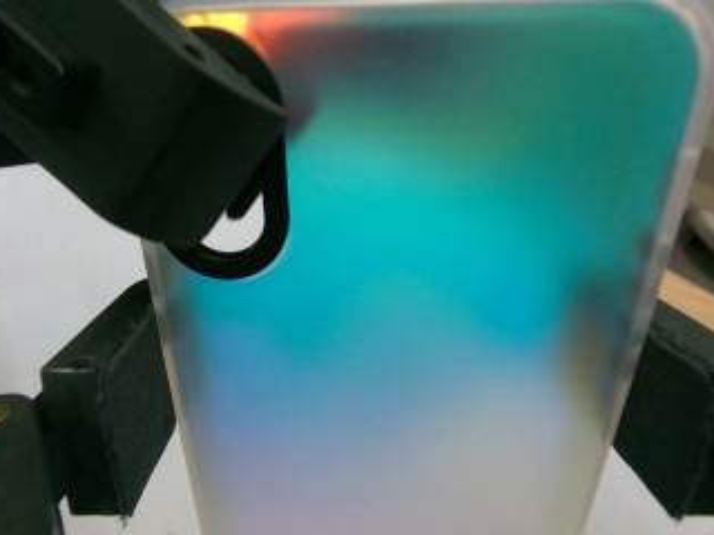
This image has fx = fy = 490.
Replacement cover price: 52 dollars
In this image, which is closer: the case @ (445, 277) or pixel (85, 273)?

case @ (445, 277)

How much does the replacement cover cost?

52 dollars

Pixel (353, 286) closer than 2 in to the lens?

no

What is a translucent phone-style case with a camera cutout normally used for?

Protecting a phone

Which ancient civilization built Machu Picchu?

The Inca

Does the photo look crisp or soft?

Soft and somewhat blurry

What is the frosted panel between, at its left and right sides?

Two dark gripper jaws

